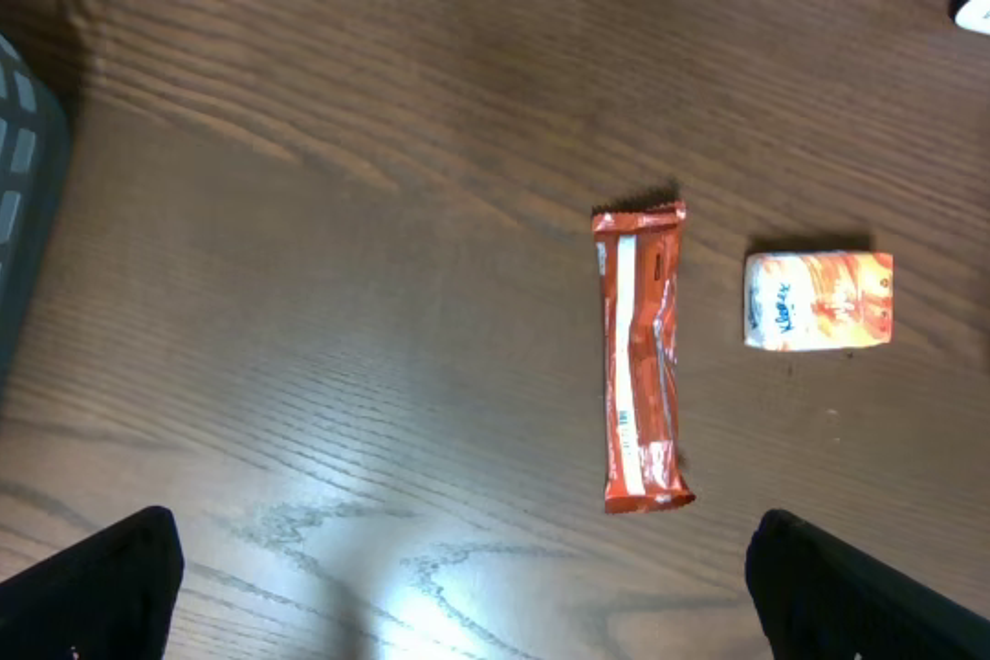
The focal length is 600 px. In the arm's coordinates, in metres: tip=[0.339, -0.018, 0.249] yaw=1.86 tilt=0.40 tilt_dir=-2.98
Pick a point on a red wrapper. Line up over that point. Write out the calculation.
Red wrapper: at (638, 237)
Going straight down, the gripper lands at: (438, 360)
Gap right in the image ~ 0.114 m
Gap up in the image ~ 0.072 m
Image right, in the arm's axes = (cos(yaw), sin(yaw)) = (cos(1.86), sin(1.86)) = (-0.285, 0.958)
Image up, in the arm's axes = (-sin(yaw), cos(yaw)) = (-0.958, -0.285)
Move = gap right * image right + gap up * image up = 0.114 * (-0.285, 0.958) + 0.072 * (-0.958, -0.285) = (-0.101, 0.089) m
Target = tip + move = (0.339, -0.018) + (-0.101, 0.089) = (0.238, 0.071) m
Distance to move = sqrt((-0.101)**2 + 0.089**2) = 0.135 m
Lined up already (within 0.02 m)? 0.135 >= 0.02, so no
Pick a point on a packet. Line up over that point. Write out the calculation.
Packet: at (818, 294)
Going straight down, the gripper lands at: (438, 360)
Gap right in the image ~ 0.210 m
Gap up in the image ~ 0.041 m
Image right, in the arm's axes = (cos(yaw), sin(yaw)) = (cos(1.86), sin(1.86)) = (-0.285, 0.958)
Image up, in the arm's axes = (-sin(yaw), cos(yaw)) = (-0.958, -0.285)
Move = gap right * image right + gap up * image up = 0.210 * (-0.285, 0.958) + 0.041 * (-0.958, -0.285) = (-0.099, 0.189) m
Target = tip + move = (0.339, -0.018) + (-0.099, 0.189) = (0.240, 0.171) m
Distance to move = sqrt((-0.099)**2 + 0.189**2) = 0.213 m
Lined up already (within 0.02 m)? 0.213 >= 0.02, so no
